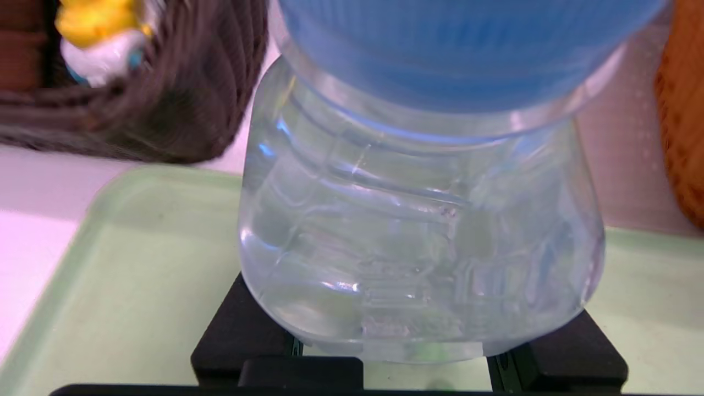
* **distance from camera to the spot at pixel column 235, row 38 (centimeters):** 20.6
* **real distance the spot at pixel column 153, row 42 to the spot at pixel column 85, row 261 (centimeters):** 15.2
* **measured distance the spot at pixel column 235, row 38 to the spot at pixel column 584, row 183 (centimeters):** 22.3
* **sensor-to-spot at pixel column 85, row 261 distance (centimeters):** 22.2
